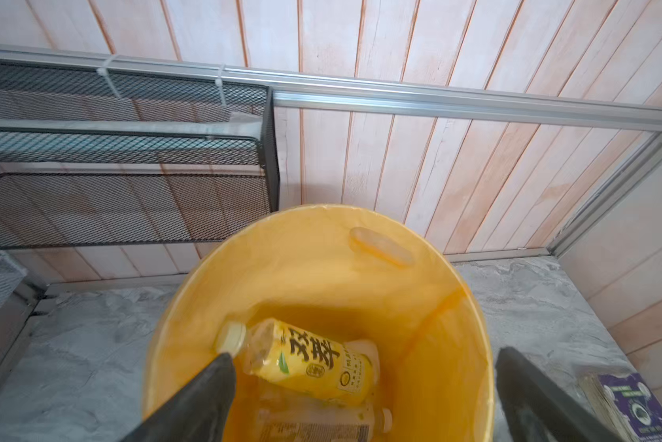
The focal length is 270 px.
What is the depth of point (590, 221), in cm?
67.0
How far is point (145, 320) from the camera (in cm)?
47.4
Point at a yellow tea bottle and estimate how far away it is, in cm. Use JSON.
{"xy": [298, 360], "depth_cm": 27.2}
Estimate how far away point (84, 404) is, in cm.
38.9
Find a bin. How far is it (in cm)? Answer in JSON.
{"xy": [292, 271], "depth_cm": 34.8}
